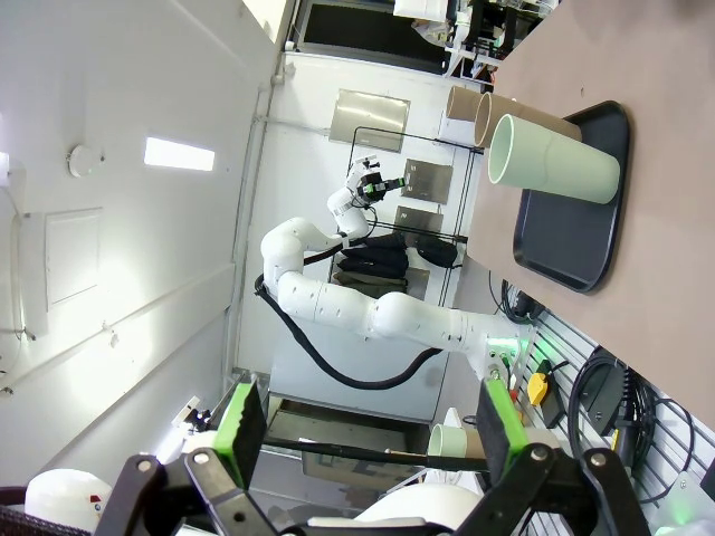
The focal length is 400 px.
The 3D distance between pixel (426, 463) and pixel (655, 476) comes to 0.38 m.
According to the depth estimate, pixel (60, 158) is 1.46 m from the camera.
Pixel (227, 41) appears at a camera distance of 2.92 m.
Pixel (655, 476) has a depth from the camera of 0.41 m.
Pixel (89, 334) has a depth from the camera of 1.89 m.
